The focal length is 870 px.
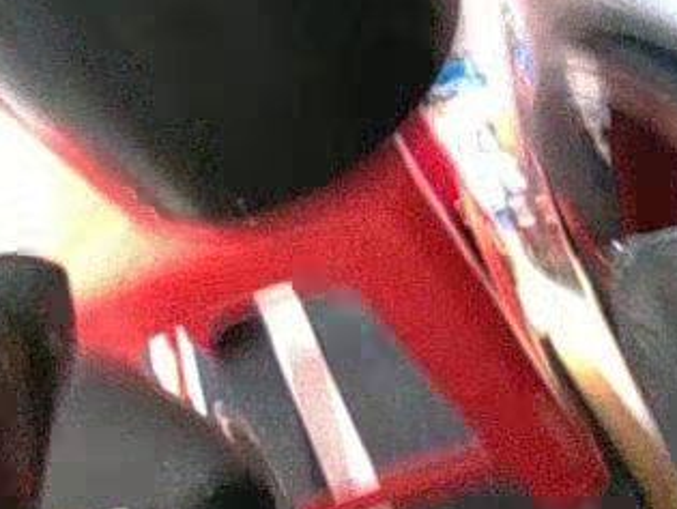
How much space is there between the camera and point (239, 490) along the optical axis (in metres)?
0.468

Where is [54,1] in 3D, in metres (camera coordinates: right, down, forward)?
(-0.088, -0.078, 0.267)

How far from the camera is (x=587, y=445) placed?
758mm

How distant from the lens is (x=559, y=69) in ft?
1.317

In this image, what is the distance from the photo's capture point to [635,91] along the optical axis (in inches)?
13.62

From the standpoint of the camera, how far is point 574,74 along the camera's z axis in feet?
1.287

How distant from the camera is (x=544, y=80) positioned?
0.423 meters

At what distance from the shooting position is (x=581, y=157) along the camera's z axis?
0.450 meters

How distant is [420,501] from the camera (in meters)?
0.814

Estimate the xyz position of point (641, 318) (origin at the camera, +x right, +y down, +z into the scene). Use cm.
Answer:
(3.4, 0.7, 9.9)

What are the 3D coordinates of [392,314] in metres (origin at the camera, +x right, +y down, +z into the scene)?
(0.033, 0.037, 0.535)

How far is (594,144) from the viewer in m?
0.427
